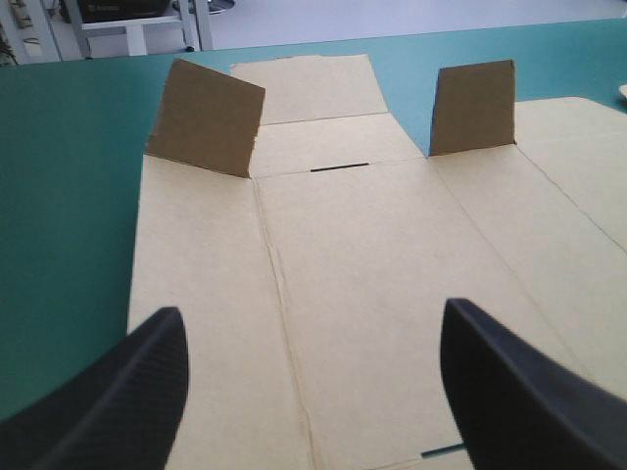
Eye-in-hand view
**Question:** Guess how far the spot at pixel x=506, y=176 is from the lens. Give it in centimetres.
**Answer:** Its depth is about 47.5 cm.

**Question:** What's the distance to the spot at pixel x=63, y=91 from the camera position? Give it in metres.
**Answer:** Close to 0.613 m.

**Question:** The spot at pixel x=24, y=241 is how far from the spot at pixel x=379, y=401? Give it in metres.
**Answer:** That's roughly 0.310 m.

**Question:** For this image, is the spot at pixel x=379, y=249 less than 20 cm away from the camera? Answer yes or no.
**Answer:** No.

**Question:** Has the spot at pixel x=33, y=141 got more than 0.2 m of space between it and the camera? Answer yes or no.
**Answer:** Yes.

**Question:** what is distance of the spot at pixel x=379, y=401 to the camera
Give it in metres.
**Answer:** That's 0.292 m.

